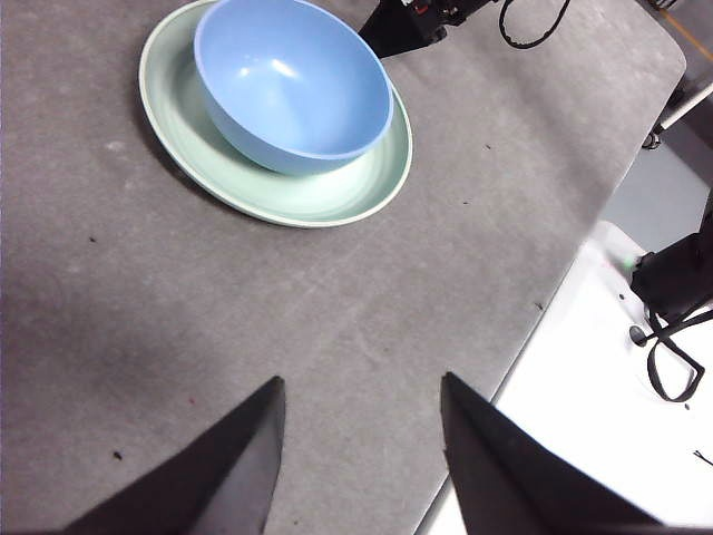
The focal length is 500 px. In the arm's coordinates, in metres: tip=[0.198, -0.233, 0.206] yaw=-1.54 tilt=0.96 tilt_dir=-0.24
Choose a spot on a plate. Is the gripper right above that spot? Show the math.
Plate: at (323, 201)
Where the gripper would land: (245, 496)
Error right in the image ≈ 0.030 m
Error up in the image ≈ 0.198 m
Image right, in the arm's axes = (cos(yaw), sin(yaw)) = (cos(-1.54), sin(-1.54)) = (0.031, -1.000)
Image up, in the arm's axes = (-sin(yaw), cos(yaw)) = (1.000, 0.031)
Move = error right × image right + error up × image up = 0.030 × (0.031, -1.000) + 0.198 × (1.000, 0.031) = (0.199, -0.024) m
Target = tip + move = (0.198, -0.233) + (0.199, -0.024) = (0.397, -0.257) m
Length of the move = √(0.199² + (-0.024)²) = 0.200 m
Lined up (within 0.02 m)? 0.200 ≥ 0.02, so no
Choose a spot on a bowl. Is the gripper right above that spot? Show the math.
Bowl: at (292, 84)
Where the gripper would land: (245, 496)
Error right in the image ≈ -0.003 m
Error up in the image ≈ 0.298 m
Image right, in the arm's axes = (cos(yaw), sin(yaw)) = (cos(-1.54), sin(-1.54)) = (0.031, -1.000)
Image up, in the arm's axes = (-sin(yaw), cos(yaw)) = (1.000, 0.031)
Move = error right × image right + error up × image up = -0.003 × (0.031, -1.000) + 0.298 × (1.000, 0.031) = (0.298, 0.012) m
Target = tip + move = (0.198, -0.233) + (0.298, 0.012) = (0.496, -0.221) m
Length of the move = √(0.298² + 0.012²) = 0.298 m
Lined up (within 0.02 m)? 0.298 ≥ 0.02, so no
